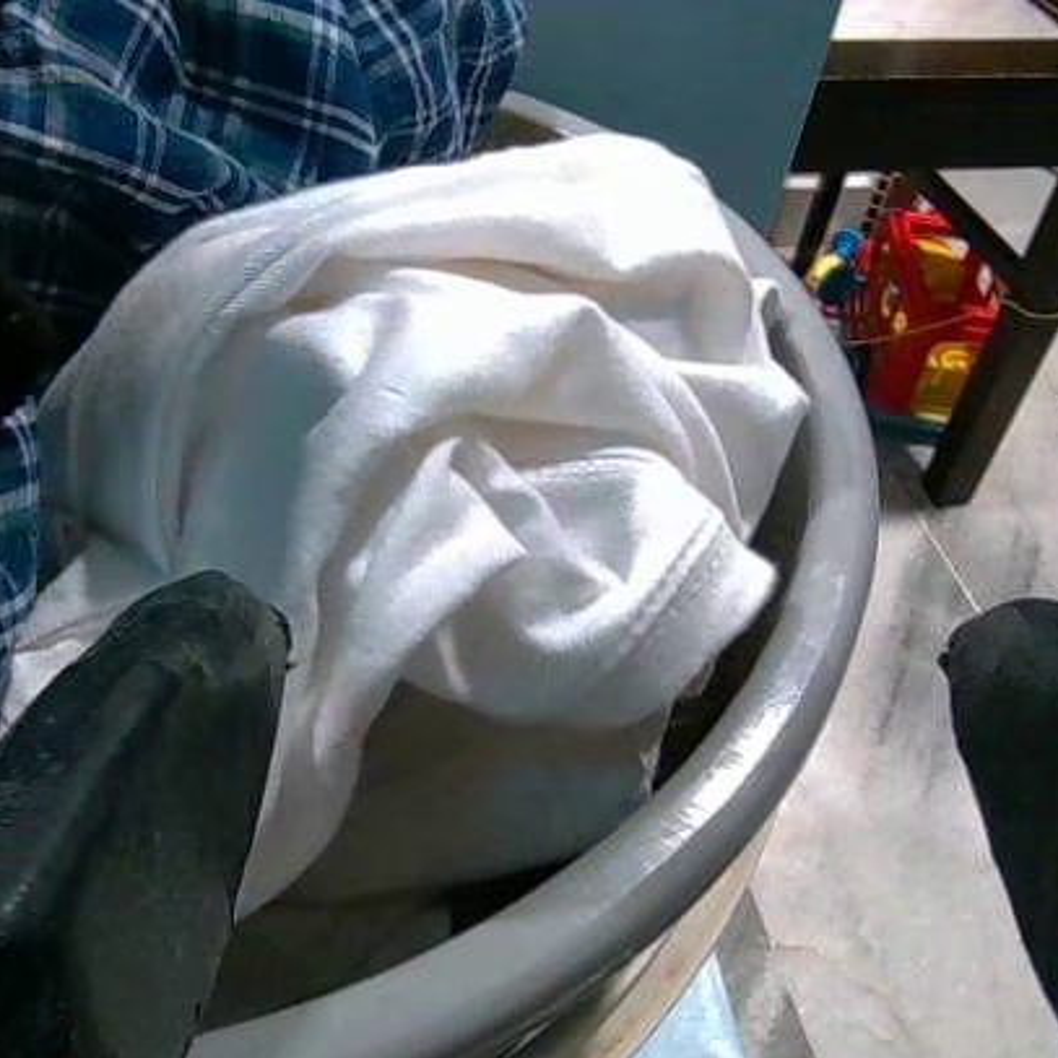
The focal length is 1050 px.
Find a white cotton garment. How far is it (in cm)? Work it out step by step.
Pixel: (469, 409)
Opposite edges: (260, 209), (503, 721)
Span in pixels = sqrt((503 - 260)^2 + (721 - 209)^2) = 567 px
Real span: about 8.4 cm
Distance from the camera = focal length * real span / span in pixels = 1050 * 8.4 / 567 = 15.6 cm
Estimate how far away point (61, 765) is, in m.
0.067
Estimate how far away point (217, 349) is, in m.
0.146
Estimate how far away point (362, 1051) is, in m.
0.124
